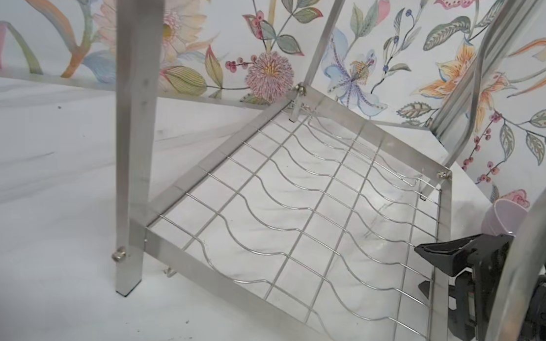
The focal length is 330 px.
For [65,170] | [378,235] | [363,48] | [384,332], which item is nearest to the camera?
[384,332]

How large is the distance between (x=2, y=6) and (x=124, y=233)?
1.217 ft

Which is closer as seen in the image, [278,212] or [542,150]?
[278,212]

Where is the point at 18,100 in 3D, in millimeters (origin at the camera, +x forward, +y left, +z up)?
(438, 284, 71)

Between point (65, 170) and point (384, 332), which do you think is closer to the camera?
point (384, 332)

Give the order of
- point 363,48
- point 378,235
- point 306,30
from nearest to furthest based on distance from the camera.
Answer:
point 378,235, point 306,30, point 363,48

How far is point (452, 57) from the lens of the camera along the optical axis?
0.706m

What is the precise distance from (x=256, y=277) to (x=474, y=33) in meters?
0.671

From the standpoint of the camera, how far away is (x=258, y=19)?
55.8cm

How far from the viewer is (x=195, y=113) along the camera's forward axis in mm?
524

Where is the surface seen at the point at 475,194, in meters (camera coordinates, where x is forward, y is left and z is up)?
(0.614, -0.411, -0.045)

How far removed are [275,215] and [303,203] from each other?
48mm

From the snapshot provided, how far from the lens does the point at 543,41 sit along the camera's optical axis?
612 millimetres

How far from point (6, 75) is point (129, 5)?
1.449ft

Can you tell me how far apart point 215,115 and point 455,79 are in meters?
0.571

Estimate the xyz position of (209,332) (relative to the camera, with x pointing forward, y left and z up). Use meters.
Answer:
(0.295, 0.054, -0.136)

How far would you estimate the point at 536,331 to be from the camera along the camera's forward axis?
234 mm

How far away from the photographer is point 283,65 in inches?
24.31

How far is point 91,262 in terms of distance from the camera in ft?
1.036

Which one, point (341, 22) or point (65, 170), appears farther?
point (341, 22)

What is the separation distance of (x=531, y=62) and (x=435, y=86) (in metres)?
0.191

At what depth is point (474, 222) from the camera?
1.781 feet

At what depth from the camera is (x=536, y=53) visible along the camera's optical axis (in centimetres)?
62.1
